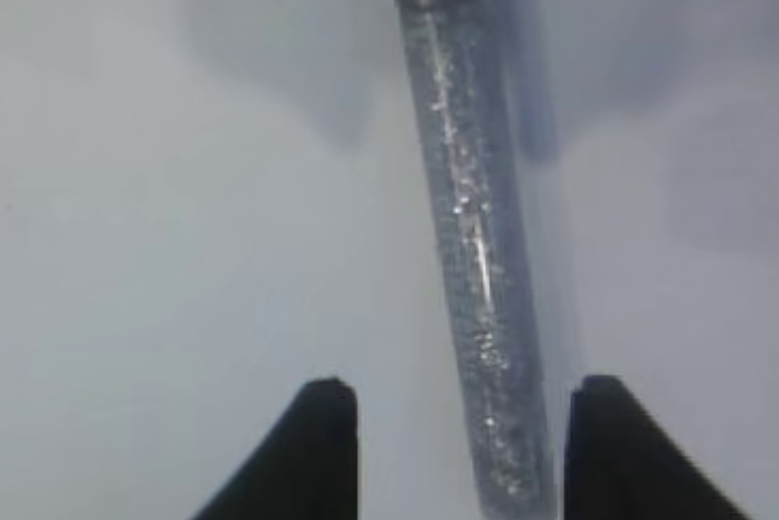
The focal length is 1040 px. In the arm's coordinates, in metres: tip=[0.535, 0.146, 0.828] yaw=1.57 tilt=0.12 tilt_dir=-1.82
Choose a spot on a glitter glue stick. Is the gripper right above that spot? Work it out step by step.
Glitter glue stick: pixel (460, 167)
Spot straight below the gripper: (491, 268)
Error right in the image ~ -0.005 m
Error up in the image ~ 0.017 m
Image right, in the arm's axes = (cos(yaw), sin(yaw)) = (cos(1.57), sin(1.57)) = (0.001, 1.000)
Image up, in the arm's axes = (-sin(yaw), cos(yaw)) = (-1.000, 0.001)
Move = error right * image right + error up * image up = -0.005 * (0.001, 1.000) + 0.017 * (-1.000, 0.001) = (-0.017, -0.005) m
Goal = tip + move = (0.535, 0.146) + (-0.017, -0.005) = (0.518, 0.141) m
Length of the move = sqrt((-0.017)**2 + (-0.005)**2) = 0.018 m
Lined up (within 0.02 m)? 0.018 < 0.02, so yes
